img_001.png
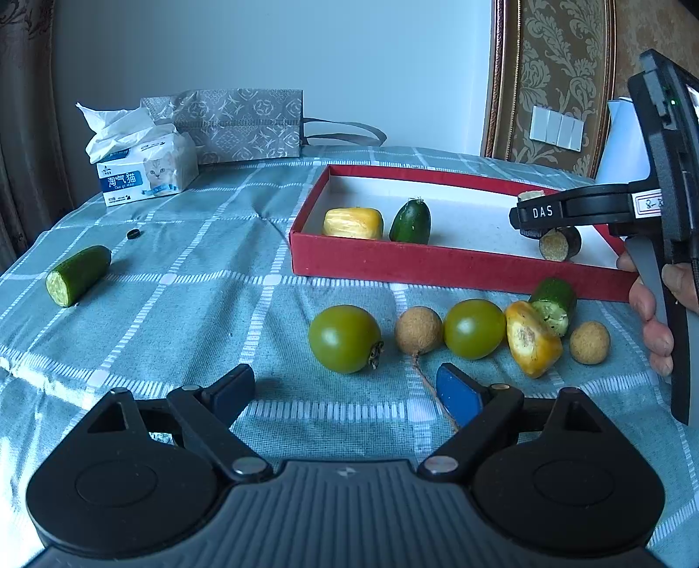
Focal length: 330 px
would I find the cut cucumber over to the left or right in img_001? right
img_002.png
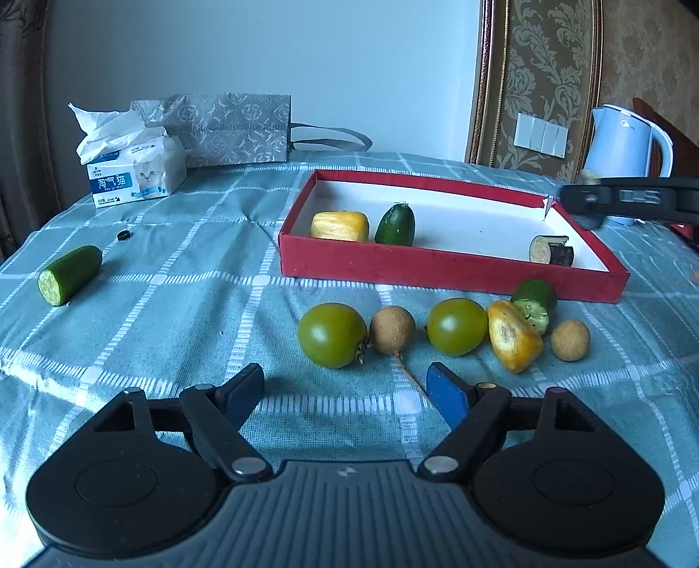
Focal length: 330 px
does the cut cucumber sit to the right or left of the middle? left
